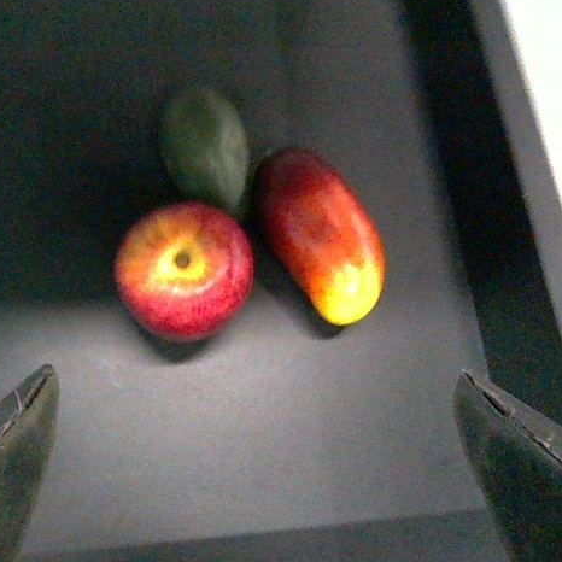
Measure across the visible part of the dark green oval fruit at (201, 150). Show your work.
Actual size ~ 5.9 cm
Edge pixels: (159, 150), (249, 150)
Size in the image = 249 - 159 = 90 px
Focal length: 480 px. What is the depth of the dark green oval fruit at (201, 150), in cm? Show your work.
Depth = focal length * actual size / size in the image = 480 * 5.9 / 90 = 31.5 cm
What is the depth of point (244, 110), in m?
0.37
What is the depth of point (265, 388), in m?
0.31
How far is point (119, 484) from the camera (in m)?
0.28
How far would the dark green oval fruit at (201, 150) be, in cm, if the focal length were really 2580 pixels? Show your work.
Depth = focal length * actual size / size in the image = 2580 * 5.9 / 90 = 169.1 cm
